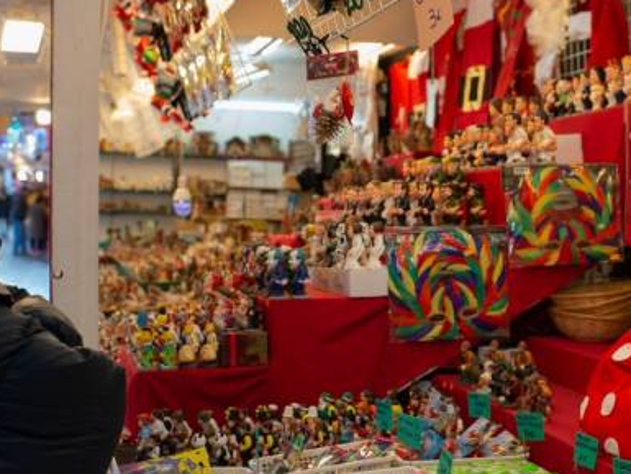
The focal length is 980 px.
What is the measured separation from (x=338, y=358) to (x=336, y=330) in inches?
3.7

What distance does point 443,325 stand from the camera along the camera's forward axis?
325 cm

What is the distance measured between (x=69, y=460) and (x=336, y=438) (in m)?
1.51

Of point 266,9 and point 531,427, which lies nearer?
point 531,427

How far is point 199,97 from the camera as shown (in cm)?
550

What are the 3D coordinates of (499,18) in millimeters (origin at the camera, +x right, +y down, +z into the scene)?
(1074, -1276, 5615)

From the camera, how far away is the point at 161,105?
664 centimetres

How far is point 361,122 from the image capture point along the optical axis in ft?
11.7

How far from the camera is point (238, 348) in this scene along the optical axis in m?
3.20

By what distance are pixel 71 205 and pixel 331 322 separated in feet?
3.27

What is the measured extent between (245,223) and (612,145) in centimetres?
423

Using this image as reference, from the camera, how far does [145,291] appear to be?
572 cm

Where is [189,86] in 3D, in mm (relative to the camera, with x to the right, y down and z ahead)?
(-723, -867, 5627)

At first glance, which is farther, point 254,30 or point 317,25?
point 254,30

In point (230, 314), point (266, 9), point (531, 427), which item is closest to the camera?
point (531, 427)

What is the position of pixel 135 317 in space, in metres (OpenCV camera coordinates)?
(-0.64, 0.28, 3.53)

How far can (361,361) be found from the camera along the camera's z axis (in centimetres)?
330

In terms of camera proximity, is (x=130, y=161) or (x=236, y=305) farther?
(x=130, y=161)

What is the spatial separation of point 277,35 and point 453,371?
3.45 metres

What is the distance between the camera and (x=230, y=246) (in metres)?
5.86

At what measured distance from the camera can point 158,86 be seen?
6117 mm

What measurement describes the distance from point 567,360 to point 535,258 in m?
0.37

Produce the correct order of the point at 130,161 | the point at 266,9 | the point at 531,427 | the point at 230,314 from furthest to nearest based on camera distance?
the point at 130,161, the point at 266,9, the point at 230,314, the point at 531,427
